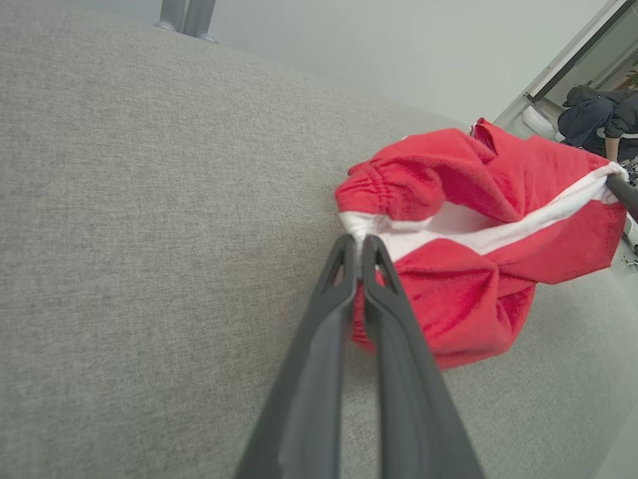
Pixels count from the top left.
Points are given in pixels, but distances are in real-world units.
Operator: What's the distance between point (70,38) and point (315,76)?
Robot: 0.230 metres
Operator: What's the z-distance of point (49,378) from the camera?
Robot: 0.120 metres
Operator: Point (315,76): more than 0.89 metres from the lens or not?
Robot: Nope
